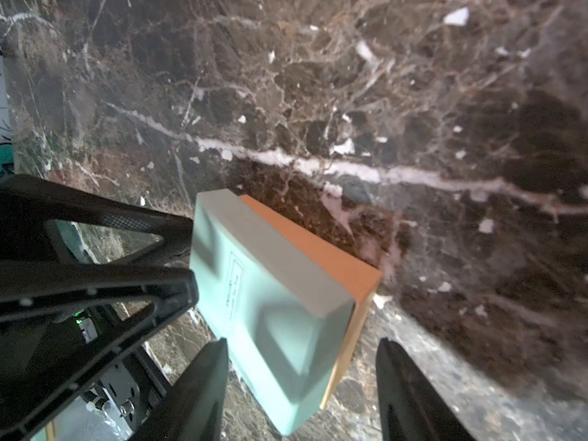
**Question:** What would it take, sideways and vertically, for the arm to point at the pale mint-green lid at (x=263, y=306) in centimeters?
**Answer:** left: 1.3, then up: 1.2

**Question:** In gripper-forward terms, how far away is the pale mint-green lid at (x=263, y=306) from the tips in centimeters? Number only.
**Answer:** 0.9

